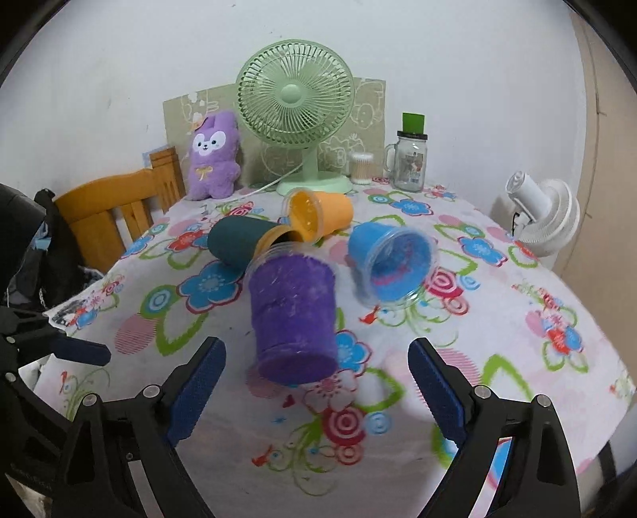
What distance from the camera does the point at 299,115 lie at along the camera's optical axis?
36.0 centimetres

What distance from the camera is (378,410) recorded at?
0.14 metres

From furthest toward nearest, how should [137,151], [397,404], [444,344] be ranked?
[137,151] > [444,344] > [397,404]

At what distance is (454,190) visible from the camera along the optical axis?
672 mm

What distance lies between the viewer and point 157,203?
1.997 feet

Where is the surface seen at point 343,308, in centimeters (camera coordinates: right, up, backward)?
(2.5, -3.4, -22.8)

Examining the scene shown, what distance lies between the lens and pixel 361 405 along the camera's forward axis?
147 mm

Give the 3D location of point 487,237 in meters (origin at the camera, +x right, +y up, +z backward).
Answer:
(0.291, 0.059, -0.341)

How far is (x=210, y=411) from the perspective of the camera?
0.468ft

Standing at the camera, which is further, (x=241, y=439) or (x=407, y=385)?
(x=407, y=385)

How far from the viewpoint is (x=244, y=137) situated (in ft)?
1.80

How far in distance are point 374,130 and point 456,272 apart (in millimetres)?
487

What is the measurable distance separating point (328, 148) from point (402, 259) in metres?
0.47

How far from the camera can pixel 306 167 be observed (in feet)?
1.68

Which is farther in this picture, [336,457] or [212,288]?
[212,288]

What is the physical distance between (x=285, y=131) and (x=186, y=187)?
15.31 inches

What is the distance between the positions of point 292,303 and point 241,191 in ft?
1.65
